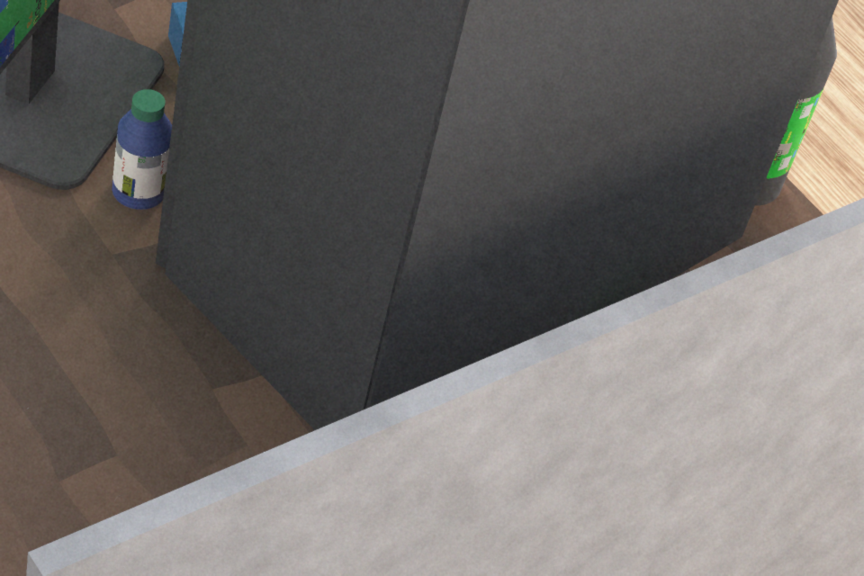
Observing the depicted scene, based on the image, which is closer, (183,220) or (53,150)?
(183,220)

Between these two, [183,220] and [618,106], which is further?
[183,220]

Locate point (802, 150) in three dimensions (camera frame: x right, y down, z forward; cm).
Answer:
(57.8, -21.4, 341.4)

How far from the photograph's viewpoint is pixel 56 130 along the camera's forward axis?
2.113 metres

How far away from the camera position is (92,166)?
6.861 ft

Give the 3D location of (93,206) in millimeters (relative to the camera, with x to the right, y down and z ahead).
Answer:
(-320, -77, 2068)

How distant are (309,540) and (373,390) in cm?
34.1

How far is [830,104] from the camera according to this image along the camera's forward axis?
350.0cm

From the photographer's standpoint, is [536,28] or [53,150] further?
[53,150]

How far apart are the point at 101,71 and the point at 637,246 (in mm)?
570

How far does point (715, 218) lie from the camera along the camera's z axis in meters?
2.111

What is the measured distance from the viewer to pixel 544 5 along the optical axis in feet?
5.251

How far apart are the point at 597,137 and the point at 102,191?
52.8 centimetres

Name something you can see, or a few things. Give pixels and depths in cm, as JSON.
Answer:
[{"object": "bottle", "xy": [142, 152], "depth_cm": 202.0}]

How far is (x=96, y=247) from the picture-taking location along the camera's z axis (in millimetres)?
2035

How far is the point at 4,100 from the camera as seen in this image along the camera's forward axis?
2127 mm

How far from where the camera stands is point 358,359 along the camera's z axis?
1.829 meters

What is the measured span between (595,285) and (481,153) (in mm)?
363
